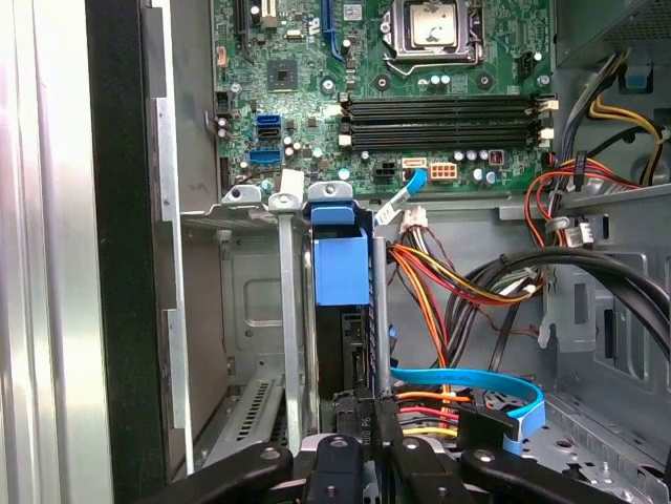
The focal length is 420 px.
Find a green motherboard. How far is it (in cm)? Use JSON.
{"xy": [310, 72], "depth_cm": 30.2}
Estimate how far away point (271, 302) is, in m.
0.321
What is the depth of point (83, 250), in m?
0.319
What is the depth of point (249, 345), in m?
0.320
